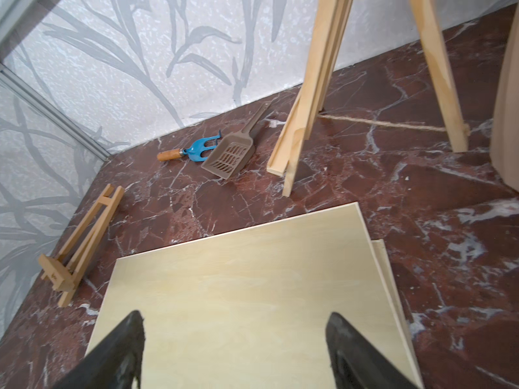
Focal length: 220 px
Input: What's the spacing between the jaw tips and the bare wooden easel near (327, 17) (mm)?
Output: Roughly 225 mm.
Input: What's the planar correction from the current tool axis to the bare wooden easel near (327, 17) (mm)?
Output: 78 mm right / 132 mm up.
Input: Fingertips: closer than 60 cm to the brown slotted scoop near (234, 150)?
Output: Yes.
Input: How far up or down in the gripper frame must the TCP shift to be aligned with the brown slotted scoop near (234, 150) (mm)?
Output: 41 mm down.
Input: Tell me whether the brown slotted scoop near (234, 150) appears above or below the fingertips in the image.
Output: Above.
